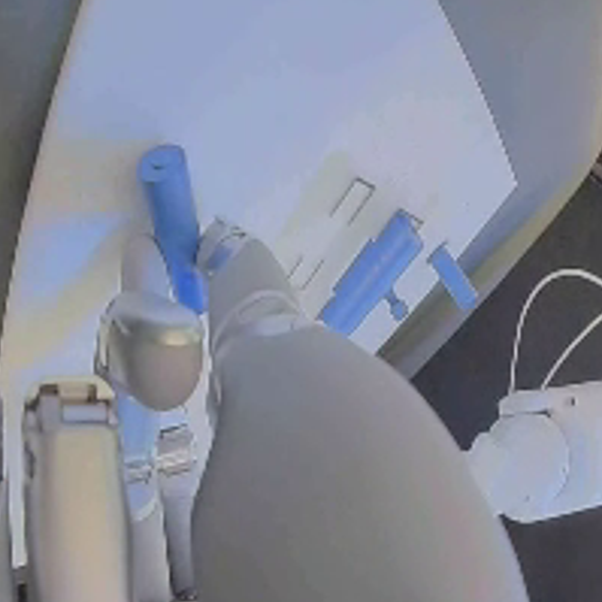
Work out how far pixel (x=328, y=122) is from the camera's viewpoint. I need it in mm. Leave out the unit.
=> 149
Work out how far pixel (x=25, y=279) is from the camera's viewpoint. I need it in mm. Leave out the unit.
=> 106
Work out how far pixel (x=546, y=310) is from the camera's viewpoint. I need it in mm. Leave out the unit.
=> 703
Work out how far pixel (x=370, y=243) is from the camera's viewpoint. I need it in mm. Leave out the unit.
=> 199
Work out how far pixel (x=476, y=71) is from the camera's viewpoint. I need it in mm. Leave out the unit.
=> 192
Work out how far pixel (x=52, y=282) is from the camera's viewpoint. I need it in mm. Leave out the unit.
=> 114
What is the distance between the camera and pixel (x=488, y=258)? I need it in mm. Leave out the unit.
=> 519
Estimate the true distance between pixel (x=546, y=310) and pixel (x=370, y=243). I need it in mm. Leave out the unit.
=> 661
